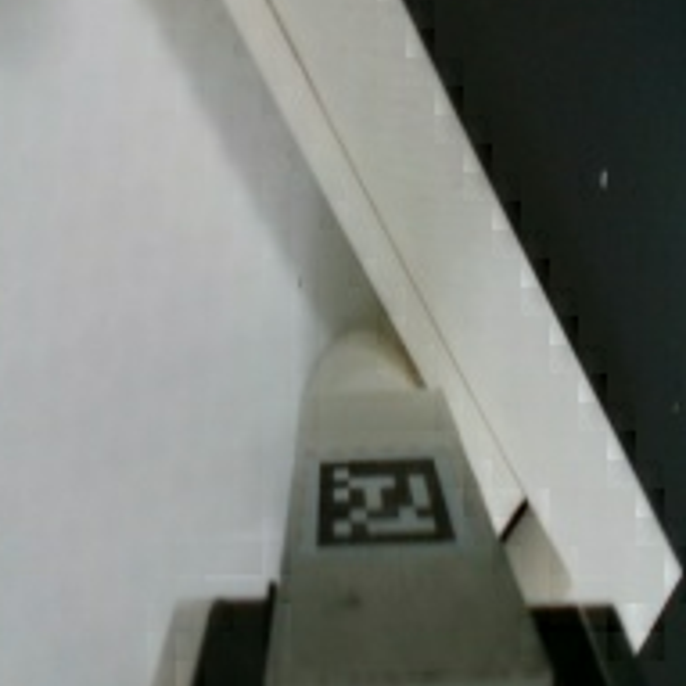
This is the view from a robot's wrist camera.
> Camera distance of the spot at x=206, y=364? (in cm) Digits only.
15.1
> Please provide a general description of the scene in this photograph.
A gripper bearing a black-and-white square marker extends from the bottom of the view towards a long, pale, straight-edged piece that runs diagonally. A plain, light-coloured surface fills the left side, and a dark area lies on the right.
> Work out how far the point @ x=368, y=364 is from the camera's viewpoint. (in cm) Digits only.
13.8
> Which object lies further away from the lens, the spot at x=522, y=307 or the spot at x=325, y=224?
spot at x=325, y=224
> Determine the distance from the point @ x=368, y=364 to the spot at x=325, y=224. (in cm) Digits only.
2.5
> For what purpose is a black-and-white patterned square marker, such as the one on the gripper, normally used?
It is normally used to let a camera identify an object and track its position.
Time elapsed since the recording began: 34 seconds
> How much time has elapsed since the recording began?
The elapsed time is 34 seconds.
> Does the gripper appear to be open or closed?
It appears to be closed.
